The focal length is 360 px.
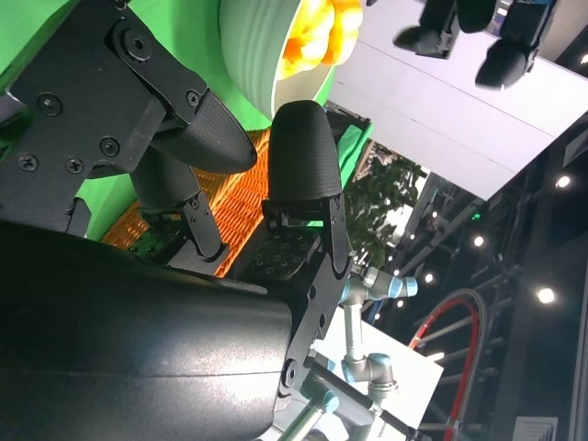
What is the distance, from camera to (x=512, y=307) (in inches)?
159.31

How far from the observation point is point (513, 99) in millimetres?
2201

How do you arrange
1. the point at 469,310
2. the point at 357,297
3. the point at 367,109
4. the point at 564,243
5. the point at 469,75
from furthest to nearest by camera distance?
1. the point at 469,310
2. the point at 564,243
3. the point at 367,109
4. the point at 469,75
5. the point at 357,297

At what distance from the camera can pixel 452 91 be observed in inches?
92.86

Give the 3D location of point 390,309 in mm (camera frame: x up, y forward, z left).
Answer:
(-1272, 5066, -1307)

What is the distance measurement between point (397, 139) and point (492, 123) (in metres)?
0.690

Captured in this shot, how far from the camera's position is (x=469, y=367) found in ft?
12.637

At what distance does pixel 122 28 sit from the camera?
0.219 feet

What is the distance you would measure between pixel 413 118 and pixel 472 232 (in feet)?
10.970

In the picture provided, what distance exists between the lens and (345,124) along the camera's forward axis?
1.260 meters

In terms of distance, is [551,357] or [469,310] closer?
[551,357]

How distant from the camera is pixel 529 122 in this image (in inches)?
87.95

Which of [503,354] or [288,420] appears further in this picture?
[503,354]

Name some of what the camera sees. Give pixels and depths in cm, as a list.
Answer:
- bowl (253,46): 32.7 cm

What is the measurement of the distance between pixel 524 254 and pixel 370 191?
1960 millimetres

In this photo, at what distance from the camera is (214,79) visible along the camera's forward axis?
1.321ft

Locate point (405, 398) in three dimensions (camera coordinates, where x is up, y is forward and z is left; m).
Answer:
(-0.950, 1.883, -0.567)

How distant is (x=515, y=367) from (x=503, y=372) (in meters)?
0.149
